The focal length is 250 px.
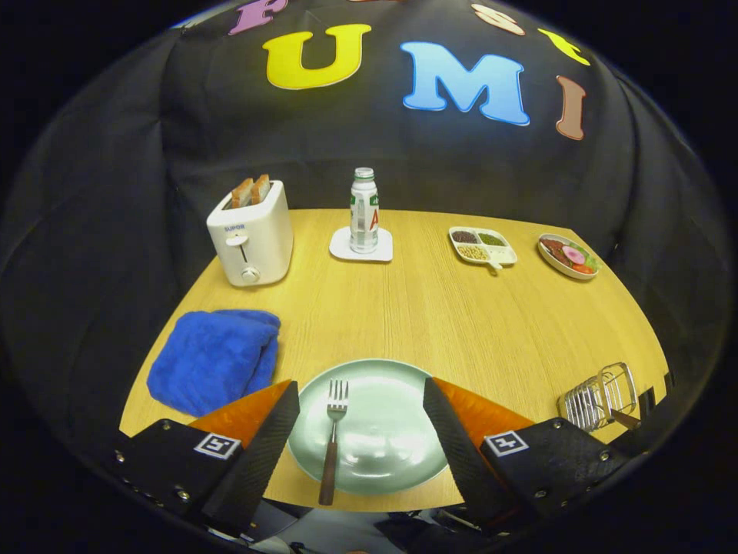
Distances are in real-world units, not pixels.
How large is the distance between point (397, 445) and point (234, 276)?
0.39 metres

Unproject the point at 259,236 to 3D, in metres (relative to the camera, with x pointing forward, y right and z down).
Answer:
(0.365, -0.171, -0.074)

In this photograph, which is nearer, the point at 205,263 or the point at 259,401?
the point at 259,401

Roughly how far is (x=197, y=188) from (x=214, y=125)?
0.828ft

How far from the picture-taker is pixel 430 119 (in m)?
0.53

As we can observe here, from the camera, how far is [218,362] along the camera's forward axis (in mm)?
228

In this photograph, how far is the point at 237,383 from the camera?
217mm

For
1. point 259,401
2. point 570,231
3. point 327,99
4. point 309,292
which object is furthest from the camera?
point 570,231

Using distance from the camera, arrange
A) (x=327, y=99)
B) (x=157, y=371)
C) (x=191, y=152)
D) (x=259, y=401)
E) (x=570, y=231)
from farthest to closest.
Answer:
(x=570, y=231)
(x=191, y=152)
(x=327, y=99)
(x=157, y=371)
(x=259, y=401)

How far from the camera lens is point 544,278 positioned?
1.587 ft

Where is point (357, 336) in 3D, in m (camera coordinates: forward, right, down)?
(0.354, -0.017, 0.099)

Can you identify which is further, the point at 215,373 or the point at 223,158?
the point at 223,158

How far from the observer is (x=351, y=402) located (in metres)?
0.26

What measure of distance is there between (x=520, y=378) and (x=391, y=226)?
0.51m

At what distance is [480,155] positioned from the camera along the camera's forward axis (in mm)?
586

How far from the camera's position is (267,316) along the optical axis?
0.34 meters

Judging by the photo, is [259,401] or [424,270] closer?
[259,401]

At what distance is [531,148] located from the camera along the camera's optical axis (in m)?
0.55

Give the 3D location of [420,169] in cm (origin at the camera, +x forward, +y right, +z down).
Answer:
(63.4, 14.3, -34.3)

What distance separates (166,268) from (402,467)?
3.042ft

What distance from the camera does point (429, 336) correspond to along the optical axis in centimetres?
35.7

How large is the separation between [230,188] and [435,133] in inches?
24.83

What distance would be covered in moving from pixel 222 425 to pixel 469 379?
11.98 inches
